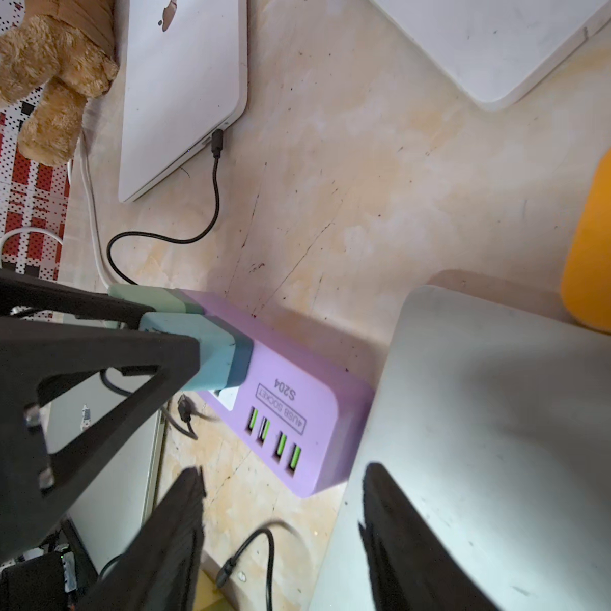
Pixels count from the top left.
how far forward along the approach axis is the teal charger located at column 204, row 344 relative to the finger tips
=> Along the tool axis, the teal charger located at column 204, row 344 sits beyond the tool tip by 0.074m.
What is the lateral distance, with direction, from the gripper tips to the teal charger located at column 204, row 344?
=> In the left-right direction, the teal charger located at column 204, row 344 is displaced from the claw by 0.036m to the left.
